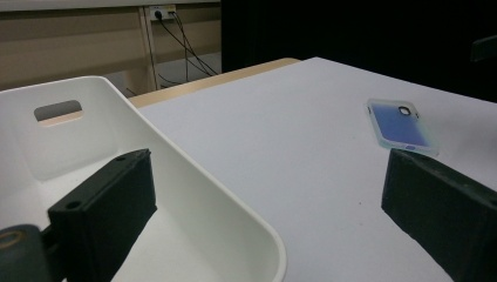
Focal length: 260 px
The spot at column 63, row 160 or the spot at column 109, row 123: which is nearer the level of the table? the spot at column 63, row 160
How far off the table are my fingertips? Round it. 12cm
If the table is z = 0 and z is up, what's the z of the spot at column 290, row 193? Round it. 0cm
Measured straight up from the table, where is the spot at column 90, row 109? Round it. 6cm
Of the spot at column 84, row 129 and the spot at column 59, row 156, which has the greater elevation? the spot at column 84, row 129
